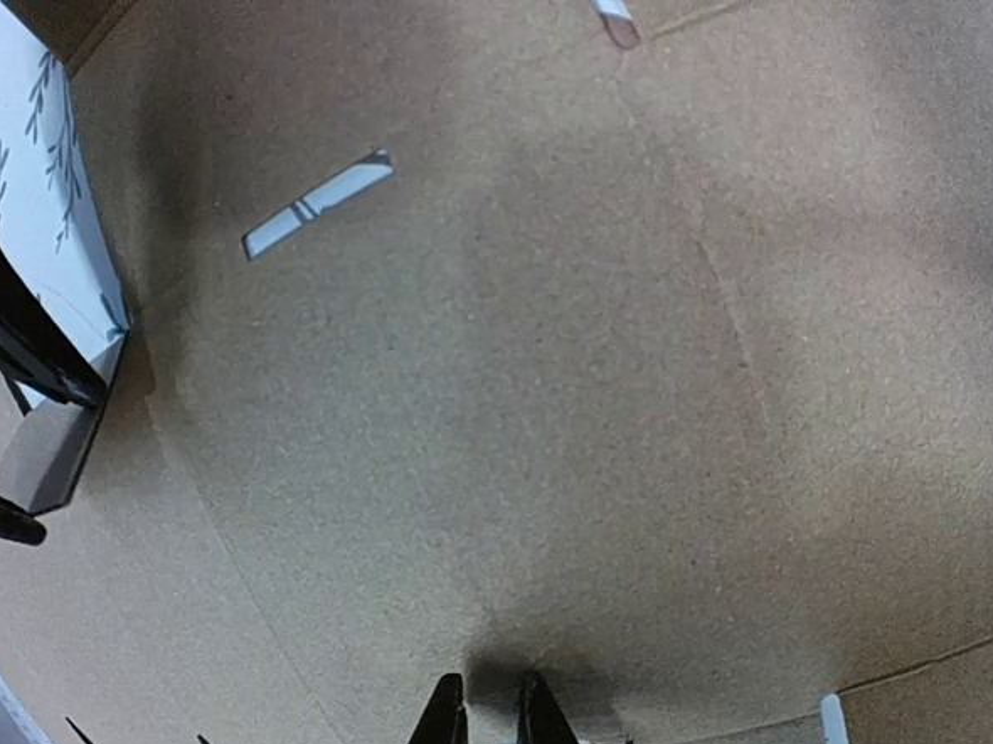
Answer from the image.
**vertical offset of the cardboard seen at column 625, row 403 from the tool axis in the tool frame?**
0.054 meters up.

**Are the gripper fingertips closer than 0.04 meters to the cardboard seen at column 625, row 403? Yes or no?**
No.

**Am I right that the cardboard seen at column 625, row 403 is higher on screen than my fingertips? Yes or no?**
Yes.

